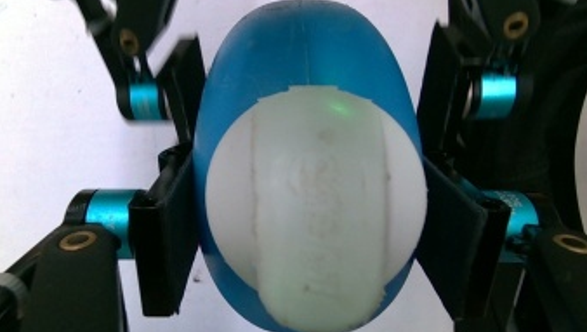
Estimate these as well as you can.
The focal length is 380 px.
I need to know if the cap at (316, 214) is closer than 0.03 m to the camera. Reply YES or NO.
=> NO
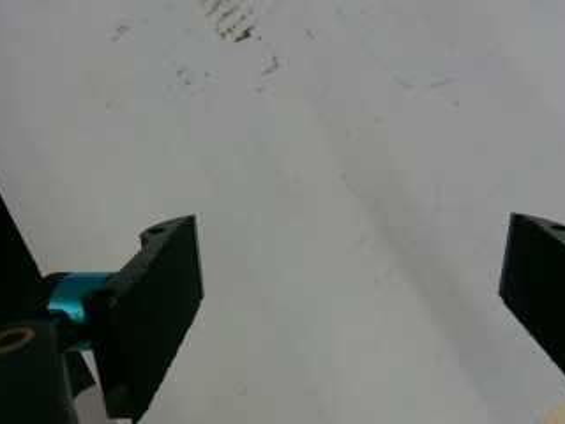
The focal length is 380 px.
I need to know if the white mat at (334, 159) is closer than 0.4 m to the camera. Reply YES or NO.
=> YES
